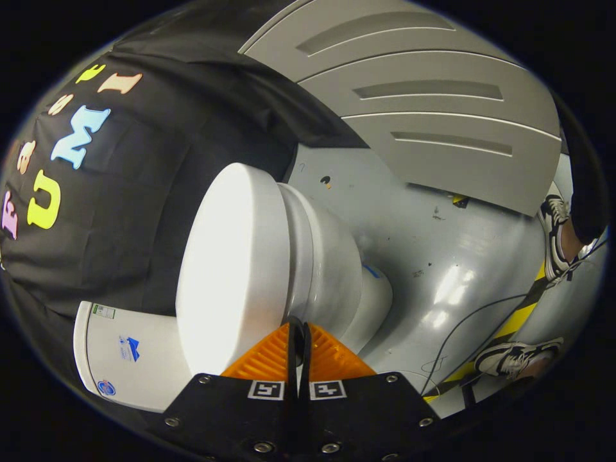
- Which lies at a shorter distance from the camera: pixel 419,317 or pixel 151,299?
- Pixel 419,317
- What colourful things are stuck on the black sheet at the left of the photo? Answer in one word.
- Letters
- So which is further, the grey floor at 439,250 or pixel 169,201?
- Pixel 169,201
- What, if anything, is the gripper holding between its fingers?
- Nothing that can be seen
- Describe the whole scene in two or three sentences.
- A fisheye view shows a gripper with orange fingers in front of a large rounded white object on a shiny grey floor. A black sheet with colourful letters is on the left, and a grey panel with three long slots is at the upper right. A person's patterned shoes are visible at the right edge, near yellow and black tape.
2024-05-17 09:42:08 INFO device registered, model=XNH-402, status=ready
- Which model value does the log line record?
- XNH-402
